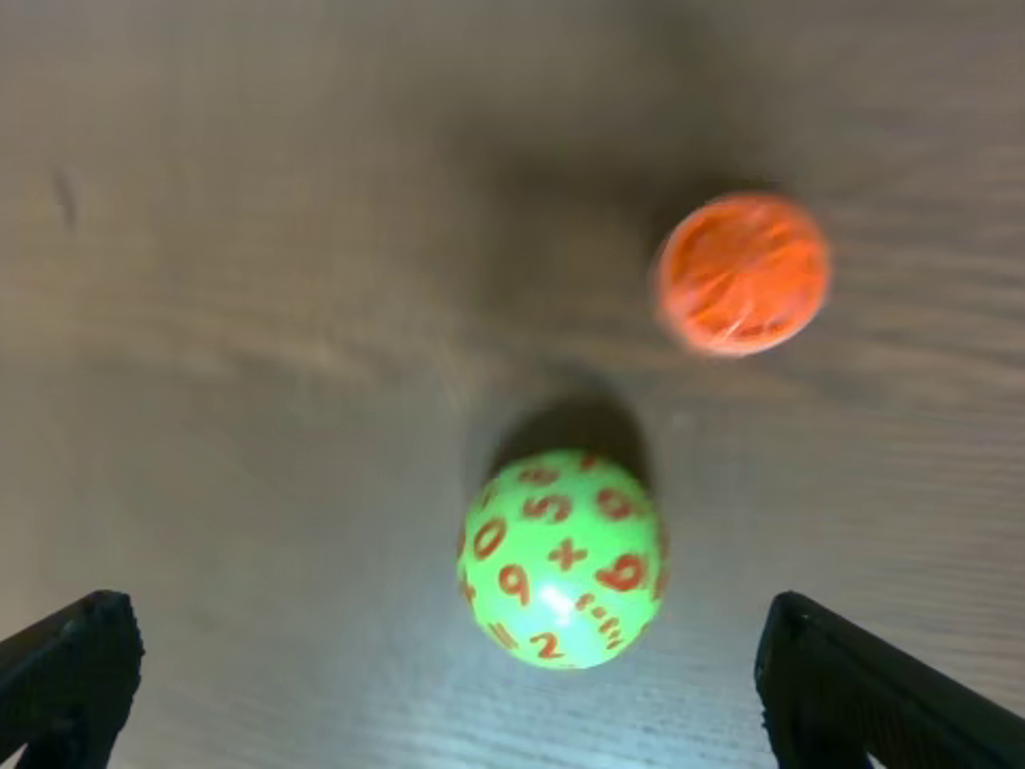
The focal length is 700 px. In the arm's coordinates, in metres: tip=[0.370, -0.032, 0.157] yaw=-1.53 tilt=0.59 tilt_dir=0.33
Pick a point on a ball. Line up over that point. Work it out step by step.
Ball: at (562, 558)
Where the gripper would land: (499, 543)
Gap right in the image ≈ 0.018 m
Gap up in the image ≈ -0.003 m
Image right, in the arm's axes = (cos(yaw), sin(yaw)) = (cos(-1.53), sin(-1.53)) = (0.041, -0.999)
Image up, in the arm's axes = (-sin(yaw), cos(yaw)) = (0.999, 0.041)
Move = gap right × image right + gap up × image up = 0.018 × (0.041, -0.999) + (-0.003) × (0.999, 0.041) = (-0.002, -0.018) m
New position = tip + move = (0.370, -0.032) + (-0.002, -0.018) = (0.368, -0.050) m
Distance to move = √((-0.002)² + (-0.018)²) = 0.018 m
Lined up before the move (within 0.02 m)? 0.018 < 0.02, so yes
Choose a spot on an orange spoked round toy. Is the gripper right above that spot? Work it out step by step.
Orange spoked round toy: at (742, 270)
Where the gripper would land: (499, 543)
Gap right in the image ≈ 0.077 m
Gap up in the image ≈ 0.086 m
Image right, in the arm's axes = (cos(yaw), sin(yaw)) = (cos(-1.53), sin(-1.53)) = (0.041, -0.999)
Image up, in the arm's axes = (-sin(yaw), cos(yaw)) = (0.999, 0.041)
Move = gap right × image right + gap up × image up = 0.077 × (0.041, -0.999) + 0.086 × (0.999, 0.041) = (0.089, -0.073) m
New position = tip + move = (0.370, -0.032) + (0.089, -0.073) = (0.459, -0.105) m
Distance to move = √(0.089² + (-0.073)²) = 0.115 m
Lined up (within 0.02 m)? 0.115 ≥ 0.02, so no
